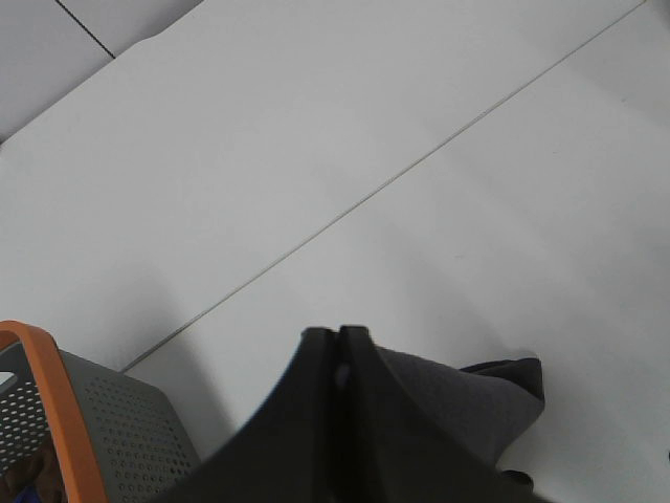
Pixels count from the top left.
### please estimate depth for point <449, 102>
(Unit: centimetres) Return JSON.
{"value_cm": 61.5}

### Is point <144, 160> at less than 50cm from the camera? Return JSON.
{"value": false}

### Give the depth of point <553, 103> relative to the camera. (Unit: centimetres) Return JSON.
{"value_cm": 55.9}

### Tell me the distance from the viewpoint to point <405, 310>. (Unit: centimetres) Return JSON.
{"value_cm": 51.4}

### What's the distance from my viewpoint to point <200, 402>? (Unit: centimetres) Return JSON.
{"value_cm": 55.7}

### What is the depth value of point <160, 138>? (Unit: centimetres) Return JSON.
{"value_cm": 80.7}

